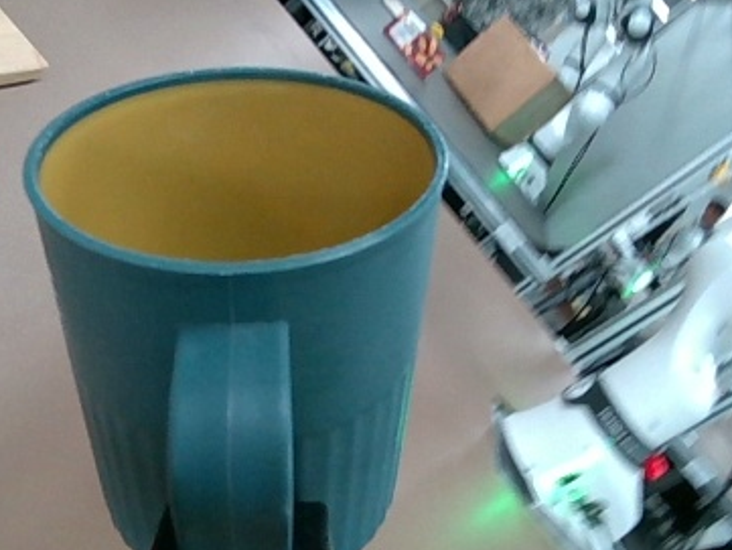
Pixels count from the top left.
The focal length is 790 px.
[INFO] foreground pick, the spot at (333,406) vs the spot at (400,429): The spot at (333,406)
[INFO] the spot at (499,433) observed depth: 41.6 inches
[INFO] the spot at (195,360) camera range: 4.6 inches
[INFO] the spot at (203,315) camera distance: 4.8 inches
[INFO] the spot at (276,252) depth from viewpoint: 7.6 inches
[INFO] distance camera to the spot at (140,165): 6.7 inches
